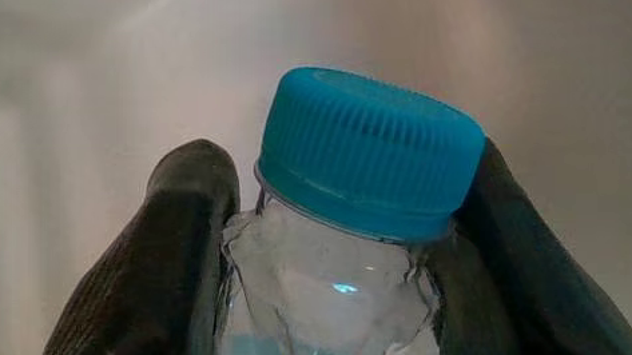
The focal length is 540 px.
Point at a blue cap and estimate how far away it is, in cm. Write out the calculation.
Position in the image: (376, 158)
Edges: (266, 126), (468, 188)
Size in pixels = √((468 - 266)² + (188 - 126)²) = 211 px
Actual size ≈ 2.8 cm
Depth = focal length · actual size / size in pixels = 540 · 2.8 / 211 = 7.2 cm
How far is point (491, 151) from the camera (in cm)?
8.3
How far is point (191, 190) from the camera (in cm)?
7.8
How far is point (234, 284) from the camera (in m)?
0.079
